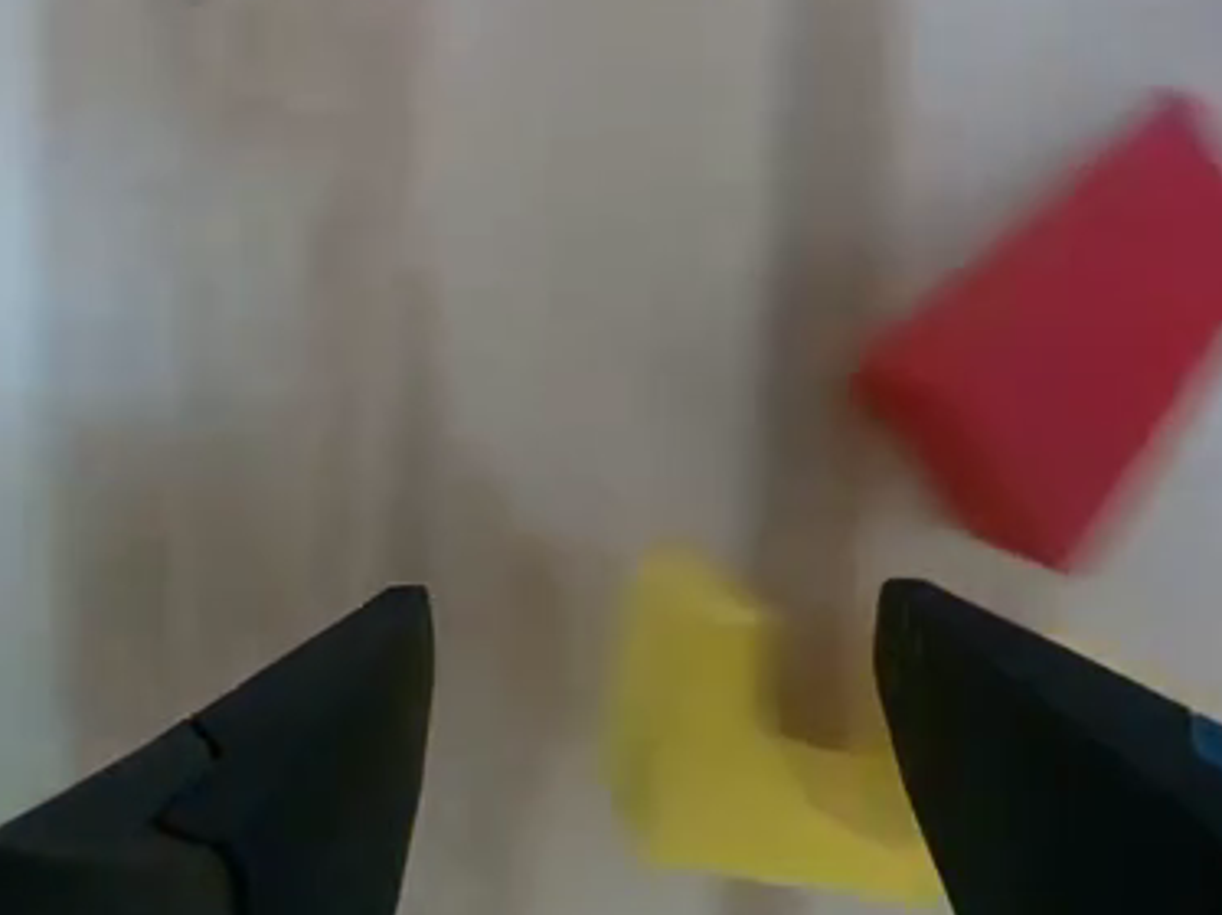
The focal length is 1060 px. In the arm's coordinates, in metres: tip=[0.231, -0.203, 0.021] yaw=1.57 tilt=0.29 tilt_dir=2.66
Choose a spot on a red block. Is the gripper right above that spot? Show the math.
Red block: at (1027, 383)
Spot straight below the gripper: (602, 573)
Error right in the picture ≈ 0.047 m
Error up in the picture ≈ 0.025 m
Picture right, in the arm's axes = (cos(yaw), sin(yaw)) = (cos(1.57), sin(1.57)) = (0.001, 1.000)
Picture up, in the arm's axes = (-sin(yaw), cos(yaw)) = (-1.000, 0.001)
Move = error right × picture right + error up × picture up = 0.047 × (0.001, 1.000) + 0.025 × (-1.000, 0.001) = (-0.025, 0.047) m
New position = tip + move = (0.231, -0.203) + (-0.025, 0.047) = (0.206, -0.156) m
Distance to move = √((-0.025)² + 0.047²) = 0.053 m
Lined up (within 0.02 m)? 0.053 ≥ 0.02, so no
